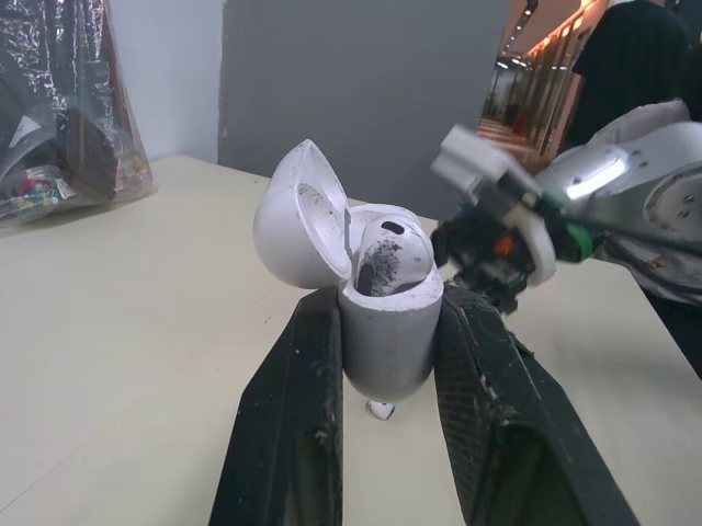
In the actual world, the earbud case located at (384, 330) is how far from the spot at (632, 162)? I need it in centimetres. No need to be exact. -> approximately 26 centimetres
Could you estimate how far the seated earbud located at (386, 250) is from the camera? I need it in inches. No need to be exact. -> approximately 3 inches
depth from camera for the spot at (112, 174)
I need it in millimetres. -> approximately 502 millimetres
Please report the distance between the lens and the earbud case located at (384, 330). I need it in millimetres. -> approximately 77 millimetres
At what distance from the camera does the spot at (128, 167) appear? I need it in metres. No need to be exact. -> approximately 0.53 metres
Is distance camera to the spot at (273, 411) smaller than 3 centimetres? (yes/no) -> no
